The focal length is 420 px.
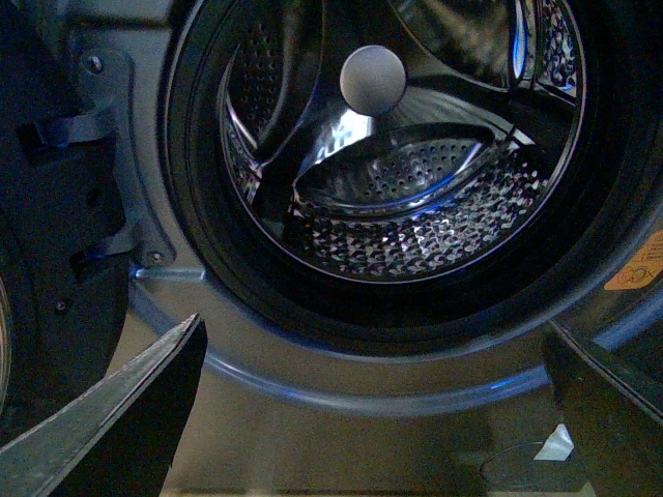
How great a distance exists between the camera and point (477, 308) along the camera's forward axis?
0.42m

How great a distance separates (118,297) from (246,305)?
0.11 metres

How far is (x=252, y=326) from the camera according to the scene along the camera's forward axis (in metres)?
0.39

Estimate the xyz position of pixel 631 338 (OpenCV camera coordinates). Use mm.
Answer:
(286, 80, 390)

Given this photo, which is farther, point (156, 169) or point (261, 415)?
point (261, 415)

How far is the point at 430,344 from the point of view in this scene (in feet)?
1.38

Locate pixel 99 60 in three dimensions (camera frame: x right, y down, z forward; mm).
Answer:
(-141, -118, 249)

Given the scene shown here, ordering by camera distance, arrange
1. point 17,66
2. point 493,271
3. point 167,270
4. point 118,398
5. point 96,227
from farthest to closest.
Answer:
point 493,271, point 167,270, point 96,227, point 17,66, point 118,398

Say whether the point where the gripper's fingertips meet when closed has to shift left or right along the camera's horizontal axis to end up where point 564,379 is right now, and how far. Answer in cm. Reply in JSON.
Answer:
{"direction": "right", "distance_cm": 4.1}

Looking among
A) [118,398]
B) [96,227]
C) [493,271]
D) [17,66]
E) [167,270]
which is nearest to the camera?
[118,398]

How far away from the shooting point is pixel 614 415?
3.02 inches

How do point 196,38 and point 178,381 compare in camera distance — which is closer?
point 178,381

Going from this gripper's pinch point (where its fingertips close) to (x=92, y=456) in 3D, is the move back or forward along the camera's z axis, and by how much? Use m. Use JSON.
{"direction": "back", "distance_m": 0.041}

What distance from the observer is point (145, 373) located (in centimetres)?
7.5

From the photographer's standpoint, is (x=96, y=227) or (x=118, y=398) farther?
(x=96, y=227)

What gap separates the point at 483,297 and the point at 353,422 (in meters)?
0.20

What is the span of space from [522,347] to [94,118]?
1.353 feet

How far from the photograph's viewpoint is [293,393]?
0.43 meters

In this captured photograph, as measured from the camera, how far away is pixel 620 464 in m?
0.08

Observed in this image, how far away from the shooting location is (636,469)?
0.07 metres

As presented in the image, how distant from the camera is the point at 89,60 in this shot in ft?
0.82

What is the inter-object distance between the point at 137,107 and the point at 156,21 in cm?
5.4

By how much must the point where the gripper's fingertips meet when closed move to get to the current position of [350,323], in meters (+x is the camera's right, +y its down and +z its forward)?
(0.009, 0.051, 0.316)

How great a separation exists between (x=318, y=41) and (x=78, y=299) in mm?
521

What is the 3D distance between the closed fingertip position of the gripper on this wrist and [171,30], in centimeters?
23.3

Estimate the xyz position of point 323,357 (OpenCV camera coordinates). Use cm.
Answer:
(-0.7, 10.3, 41.2)

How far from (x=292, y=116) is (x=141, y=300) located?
0.41 meters
